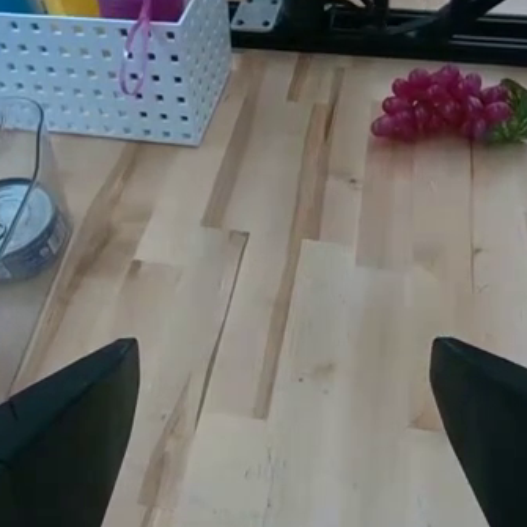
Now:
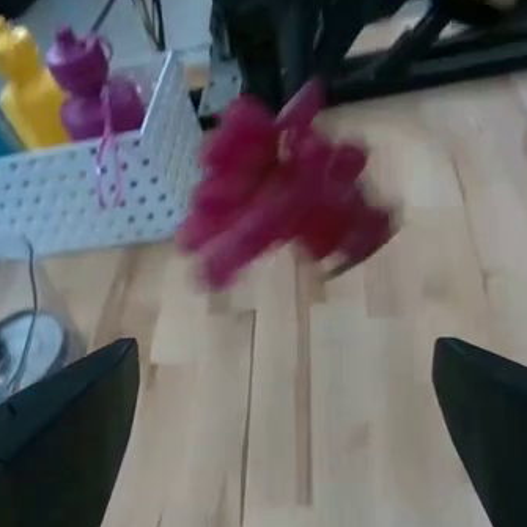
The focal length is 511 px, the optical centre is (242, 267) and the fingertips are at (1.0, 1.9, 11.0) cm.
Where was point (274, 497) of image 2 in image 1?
[231, 406]
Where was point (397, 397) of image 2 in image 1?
[368, 341]
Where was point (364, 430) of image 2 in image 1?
[331, 363]
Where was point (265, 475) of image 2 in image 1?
[226, 385]
